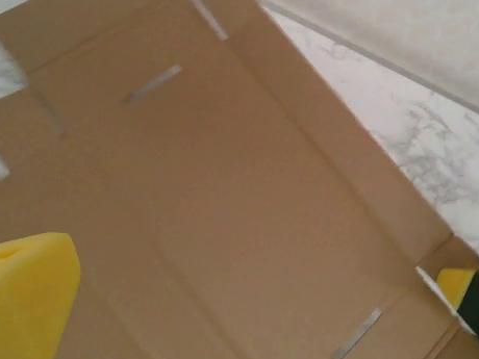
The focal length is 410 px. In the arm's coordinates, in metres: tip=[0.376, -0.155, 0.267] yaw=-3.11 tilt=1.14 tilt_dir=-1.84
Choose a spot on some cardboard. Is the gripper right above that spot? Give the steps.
Cardboard: at (228, 196)
Where the gripper would land: (84, 329)
Gap right in the picture ~ 0.090 m
Gap up in the picture ~ 0.111 m
Picture right, in the arm's axes = (cos(yaw), sin(yaw)) = (cos(-3.11), sin(-3.11)) = (-1.000, -0.032)
Picture up, in the arm's axes = (-sin(yaw), cos(yaw)) = (0.032, -1.000)
Move = gap right * picture right + gap up * picture up = 0.090 * (-1.000, -0.032) + 0.111 * (0.032, -1.000) = (-0.086, -0.114) m
New position = tip + move = (0.376, -0.155) + (-0.086, -0.114) = (0.290, -0.269) m
Distance to move = sqrt((-0.086)**2 + (-0.114)**2) = 0.143 m
Lined up (within 0.02 m)? 0.143 >= 0.02, so no
